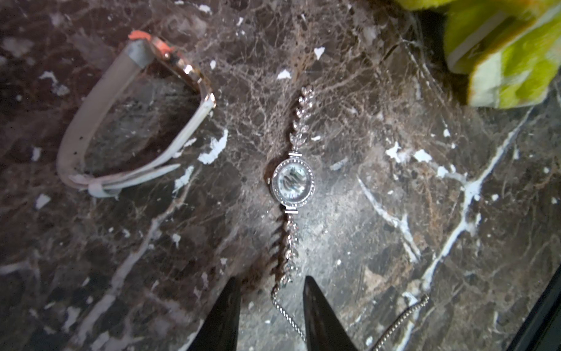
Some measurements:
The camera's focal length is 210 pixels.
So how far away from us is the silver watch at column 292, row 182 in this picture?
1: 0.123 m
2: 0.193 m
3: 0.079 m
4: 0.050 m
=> 1
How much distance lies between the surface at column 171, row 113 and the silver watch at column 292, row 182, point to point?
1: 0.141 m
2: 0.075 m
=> 2
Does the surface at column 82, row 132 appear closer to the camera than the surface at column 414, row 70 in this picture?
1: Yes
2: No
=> 1
